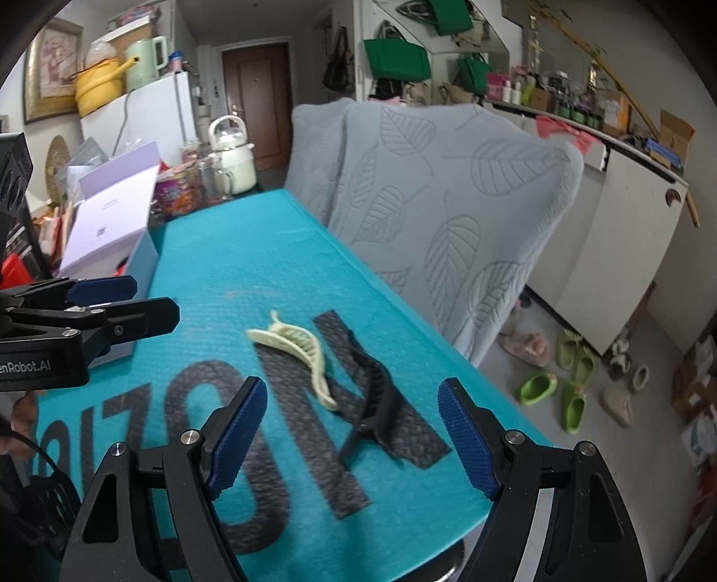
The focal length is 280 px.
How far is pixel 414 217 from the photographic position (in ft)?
1.294

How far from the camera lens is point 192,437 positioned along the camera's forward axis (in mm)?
70

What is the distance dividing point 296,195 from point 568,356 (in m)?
1.387

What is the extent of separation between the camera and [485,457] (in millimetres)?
67

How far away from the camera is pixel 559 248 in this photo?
3.419 ft

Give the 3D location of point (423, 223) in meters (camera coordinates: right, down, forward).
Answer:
(0.103, -0.120, 0.382)

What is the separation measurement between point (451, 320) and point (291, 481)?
28.4cm

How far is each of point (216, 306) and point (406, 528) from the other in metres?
0.275

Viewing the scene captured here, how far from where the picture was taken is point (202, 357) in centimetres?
22.9

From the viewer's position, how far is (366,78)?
139.8cm

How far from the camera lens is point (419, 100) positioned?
158.1cm

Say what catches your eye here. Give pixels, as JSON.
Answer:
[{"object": "lavender lid", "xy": [112, 215]}]

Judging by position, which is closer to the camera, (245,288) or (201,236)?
(245,288)

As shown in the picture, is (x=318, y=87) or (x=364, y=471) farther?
(x=318, y=87)

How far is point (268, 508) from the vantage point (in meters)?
0.136

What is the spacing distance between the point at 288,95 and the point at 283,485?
4190 millimetres

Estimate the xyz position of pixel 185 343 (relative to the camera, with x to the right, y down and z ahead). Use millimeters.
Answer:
(-169, 39, 242)
